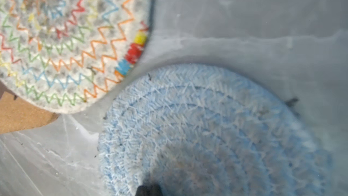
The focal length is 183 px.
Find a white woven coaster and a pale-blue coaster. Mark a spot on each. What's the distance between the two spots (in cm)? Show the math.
White woven coaster: at (56, 17), depth ≈ 9.0 cm
Pale-blue coaster: at (222, 153), depth ≈ 7.8 cm
Difference in the image plane ≈ 9.7 cm
Depth difference = 9.0 - 7.8 = 1.2 cm
Distance = sqrt(difference in the image plane^2 + depth difference^2) = sqrt(9.7^2 + 1.2^2) = 9.8 cm
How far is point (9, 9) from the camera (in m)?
0.10
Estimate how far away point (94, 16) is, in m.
0.09
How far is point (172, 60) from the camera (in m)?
0.08
